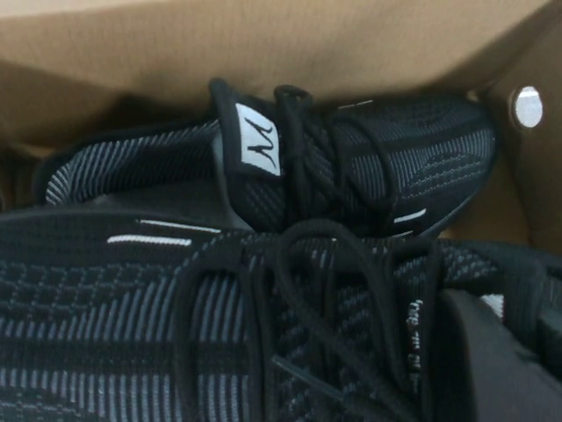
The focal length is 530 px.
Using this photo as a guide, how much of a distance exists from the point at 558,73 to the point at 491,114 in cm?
5.0

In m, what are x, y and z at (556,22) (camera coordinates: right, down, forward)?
(0.141, -0.099, 0.269)

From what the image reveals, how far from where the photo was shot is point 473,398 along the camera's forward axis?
72mm

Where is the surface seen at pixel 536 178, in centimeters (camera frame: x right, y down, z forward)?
(14.8, -2.2, 30.5)

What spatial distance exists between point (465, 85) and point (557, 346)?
0.261 meters

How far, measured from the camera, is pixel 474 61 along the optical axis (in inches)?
11.50

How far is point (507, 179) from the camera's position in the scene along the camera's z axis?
12.92 inches

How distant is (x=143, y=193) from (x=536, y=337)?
7.38 inches

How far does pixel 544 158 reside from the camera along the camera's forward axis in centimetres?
29.6

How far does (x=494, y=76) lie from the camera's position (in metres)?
0.311

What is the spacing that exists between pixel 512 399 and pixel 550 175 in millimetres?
257

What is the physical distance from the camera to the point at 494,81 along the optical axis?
1.038 feet

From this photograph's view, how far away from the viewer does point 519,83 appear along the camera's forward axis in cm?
30.3

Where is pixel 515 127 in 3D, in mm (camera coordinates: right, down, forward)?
(139, -53, 314)

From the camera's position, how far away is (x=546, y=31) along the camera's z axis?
274 millimetres

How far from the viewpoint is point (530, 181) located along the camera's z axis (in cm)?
31.1
